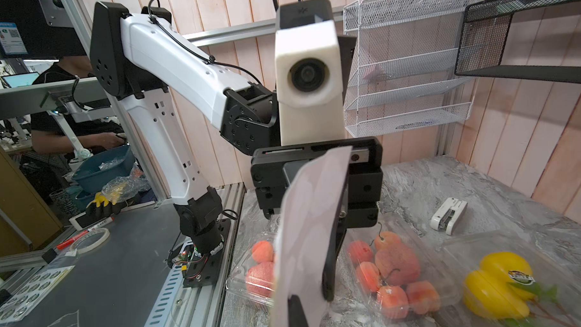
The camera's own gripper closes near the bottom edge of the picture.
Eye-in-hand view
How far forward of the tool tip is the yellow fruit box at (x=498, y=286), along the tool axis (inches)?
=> Approximately 5.5 in.
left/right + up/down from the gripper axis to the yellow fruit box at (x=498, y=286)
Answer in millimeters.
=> Right 279 mm / down 151 mm.
